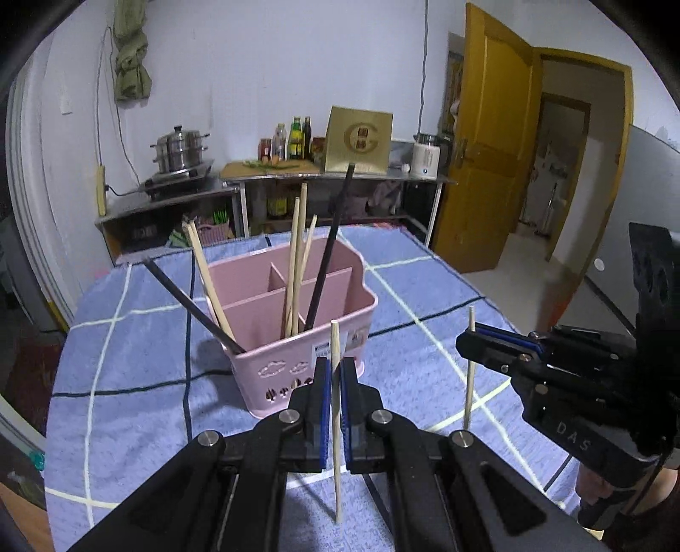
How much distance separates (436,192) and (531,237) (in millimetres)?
2611

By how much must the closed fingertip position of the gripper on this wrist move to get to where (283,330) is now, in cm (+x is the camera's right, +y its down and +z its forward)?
(-5.4, -0.2, 12.7)

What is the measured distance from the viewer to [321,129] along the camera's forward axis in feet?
4.262

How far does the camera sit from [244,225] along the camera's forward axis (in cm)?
111.2

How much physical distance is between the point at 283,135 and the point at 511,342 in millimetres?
1507

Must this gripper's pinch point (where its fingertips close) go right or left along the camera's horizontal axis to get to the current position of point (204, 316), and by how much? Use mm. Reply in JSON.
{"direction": "left", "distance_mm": 75}

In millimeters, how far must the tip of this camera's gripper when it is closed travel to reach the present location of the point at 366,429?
56

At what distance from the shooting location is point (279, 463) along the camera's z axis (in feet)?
0.203

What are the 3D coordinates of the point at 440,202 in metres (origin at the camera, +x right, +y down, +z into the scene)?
(0.624, -0.574, 1.418)

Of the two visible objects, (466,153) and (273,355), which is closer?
(273,355)

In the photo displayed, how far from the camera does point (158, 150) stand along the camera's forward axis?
85.9cm

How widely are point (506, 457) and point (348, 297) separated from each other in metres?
0.270

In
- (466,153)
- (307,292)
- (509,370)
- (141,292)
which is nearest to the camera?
(509,370)

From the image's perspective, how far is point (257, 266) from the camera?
257 mm

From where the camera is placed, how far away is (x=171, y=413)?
23.0 cm

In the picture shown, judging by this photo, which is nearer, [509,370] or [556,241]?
[509,370]

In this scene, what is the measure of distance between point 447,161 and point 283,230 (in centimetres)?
104.1

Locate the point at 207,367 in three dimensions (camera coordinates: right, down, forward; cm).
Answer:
(-16.2, 8.7, 29.0)

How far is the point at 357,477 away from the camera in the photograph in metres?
0.208

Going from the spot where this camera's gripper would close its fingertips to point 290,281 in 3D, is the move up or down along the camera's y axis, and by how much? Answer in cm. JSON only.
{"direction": "up", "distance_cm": 4.9}

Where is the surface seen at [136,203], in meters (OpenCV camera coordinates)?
(-0.920, -0.430, 0.875)

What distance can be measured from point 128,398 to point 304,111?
1.537m

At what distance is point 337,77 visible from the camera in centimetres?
110.8

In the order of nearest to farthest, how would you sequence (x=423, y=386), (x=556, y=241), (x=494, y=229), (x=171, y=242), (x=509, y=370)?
1. (x=509, y=370)
2. (x=423, y=386)
3. (x=171, y=242)
4. (x=494, y=229)
5. (x=556, y=241)

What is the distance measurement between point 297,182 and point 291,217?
8.13 inches

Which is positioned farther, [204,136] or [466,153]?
[466,153]

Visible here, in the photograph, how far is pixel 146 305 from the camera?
0.362 metres
